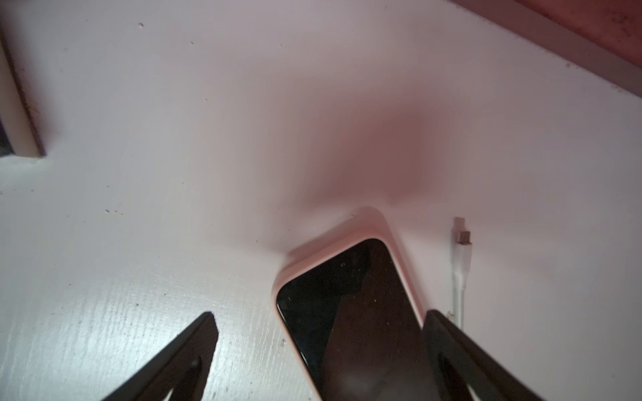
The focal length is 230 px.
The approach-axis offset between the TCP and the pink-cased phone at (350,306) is 3.2 centimeters.
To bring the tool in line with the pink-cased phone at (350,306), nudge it right.
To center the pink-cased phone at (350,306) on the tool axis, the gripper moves 2.0 centimeters right and 2.8 centimeters down.
